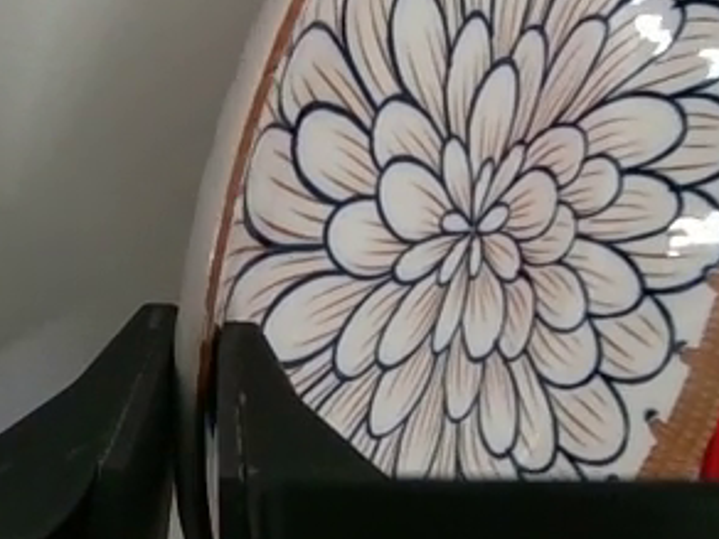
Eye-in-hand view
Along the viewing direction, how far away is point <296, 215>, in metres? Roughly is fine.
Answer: 0.17 metres
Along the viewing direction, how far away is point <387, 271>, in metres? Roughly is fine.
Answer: 0.20 metres
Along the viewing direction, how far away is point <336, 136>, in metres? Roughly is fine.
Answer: 0.17 metres
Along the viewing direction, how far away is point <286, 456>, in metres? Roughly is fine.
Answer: 0.09 metres
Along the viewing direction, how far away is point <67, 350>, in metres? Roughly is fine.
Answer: 0.15 metres
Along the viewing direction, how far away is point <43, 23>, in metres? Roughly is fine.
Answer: 0.13 metres
